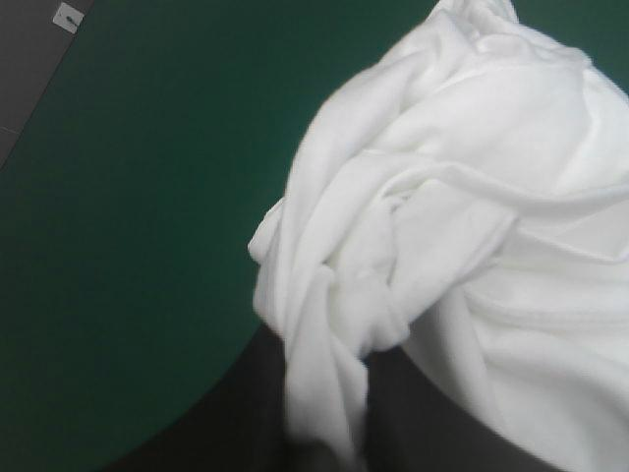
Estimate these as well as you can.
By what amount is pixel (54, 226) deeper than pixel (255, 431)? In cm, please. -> 35.9
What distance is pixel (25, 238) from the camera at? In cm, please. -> 44.7
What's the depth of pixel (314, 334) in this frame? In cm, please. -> 8.8
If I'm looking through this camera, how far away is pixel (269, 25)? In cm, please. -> 35.5
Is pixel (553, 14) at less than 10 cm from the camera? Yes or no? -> No
